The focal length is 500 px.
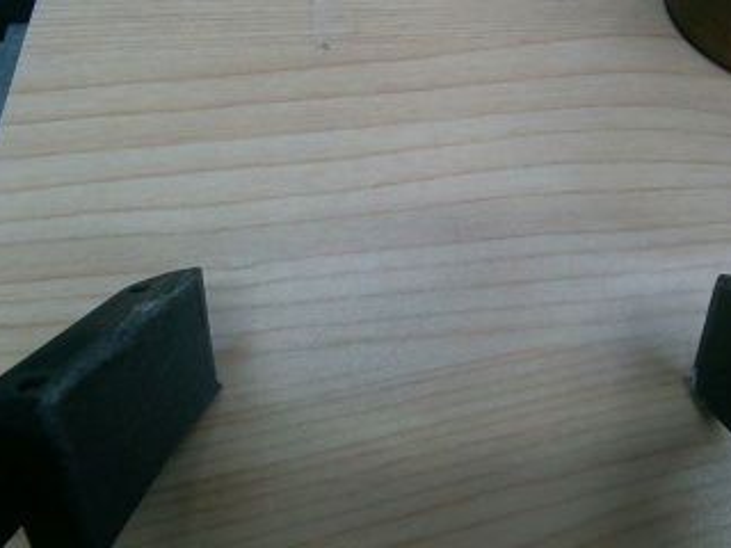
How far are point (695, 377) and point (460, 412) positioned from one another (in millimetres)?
46

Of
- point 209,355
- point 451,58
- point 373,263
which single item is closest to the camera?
point 209,355

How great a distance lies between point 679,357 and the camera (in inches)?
3.75

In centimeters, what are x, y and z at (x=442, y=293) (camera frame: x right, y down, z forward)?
(1.6, 0.4, 10.5)

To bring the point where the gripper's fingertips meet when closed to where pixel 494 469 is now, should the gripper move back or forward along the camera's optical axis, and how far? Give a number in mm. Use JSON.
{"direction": "back", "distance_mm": 23}

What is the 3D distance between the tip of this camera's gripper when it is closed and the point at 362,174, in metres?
0.038

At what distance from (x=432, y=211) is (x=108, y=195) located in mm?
76

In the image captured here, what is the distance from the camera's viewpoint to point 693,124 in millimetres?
120

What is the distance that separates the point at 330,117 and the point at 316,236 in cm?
3.5

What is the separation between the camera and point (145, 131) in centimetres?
12.9

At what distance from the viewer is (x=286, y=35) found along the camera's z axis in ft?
0.463

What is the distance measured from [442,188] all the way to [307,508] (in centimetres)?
7.3

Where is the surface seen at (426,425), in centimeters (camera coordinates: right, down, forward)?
(1.2, 2.9, 9.4)

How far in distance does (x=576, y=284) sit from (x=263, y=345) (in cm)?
6.7

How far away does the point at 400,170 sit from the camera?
0.392ft

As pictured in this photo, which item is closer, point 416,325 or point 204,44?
point 416,325

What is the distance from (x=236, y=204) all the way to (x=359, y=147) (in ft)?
0.107

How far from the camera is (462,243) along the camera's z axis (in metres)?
0.110

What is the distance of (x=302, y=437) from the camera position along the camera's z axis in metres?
0.095

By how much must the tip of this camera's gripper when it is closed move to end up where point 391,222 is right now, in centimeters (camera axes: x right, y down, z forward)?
(-1.3, -1.9, 0.1)

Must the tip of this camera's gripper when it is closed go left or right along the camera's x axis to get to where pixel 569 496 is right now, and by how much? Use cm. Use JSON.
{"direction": "right", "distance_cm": 1.8}

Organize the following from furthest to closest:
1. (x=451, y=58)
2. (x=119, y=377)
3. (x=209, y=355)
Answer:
(x=451, y=58), (x=209, y=355), (x=119, y=377)

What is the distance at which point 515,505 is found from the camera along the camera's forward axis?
0.284ft

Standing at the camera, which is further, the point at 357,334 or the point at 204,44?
the point at 204,44

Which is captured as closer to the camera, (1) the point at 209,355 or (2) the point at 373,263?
(1) the point at 209,355

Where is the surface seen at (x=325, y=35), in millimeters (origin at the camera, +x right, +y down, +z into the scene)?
(-11, -67, 140)

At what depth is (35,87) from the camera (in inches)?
5.38
